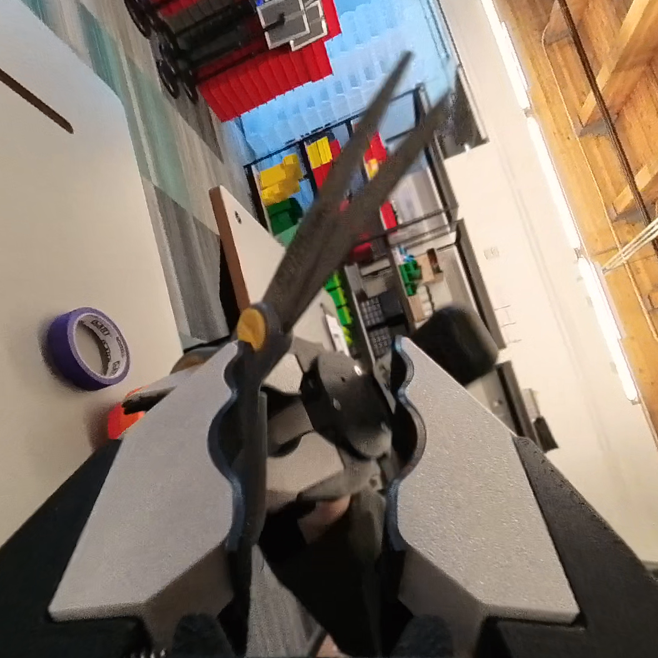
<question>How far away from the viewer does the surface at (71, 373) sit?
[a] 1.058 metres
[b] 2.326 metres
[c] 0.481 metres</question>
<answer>[c]</answer>
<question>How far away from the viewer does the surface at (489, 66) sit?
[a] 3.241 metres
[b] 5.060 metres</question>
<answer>[b]</answer>
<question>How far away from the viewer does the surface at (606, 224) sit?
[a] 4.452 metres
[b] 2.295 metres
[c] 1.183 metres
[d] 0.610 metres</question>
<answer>[a]</answer>
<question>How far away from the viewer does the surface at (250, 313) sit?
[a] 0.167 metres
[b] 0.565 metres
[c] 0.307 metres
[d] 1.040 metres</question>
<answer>[a]</answer>
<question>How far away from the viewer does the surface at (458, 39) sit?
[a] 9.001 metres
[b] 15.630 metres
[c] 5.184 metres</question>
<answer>[c]</answer>
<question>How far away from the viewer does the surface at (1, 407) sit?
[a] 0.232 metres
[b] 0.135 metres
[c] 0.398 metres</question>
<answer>[c]</answer>
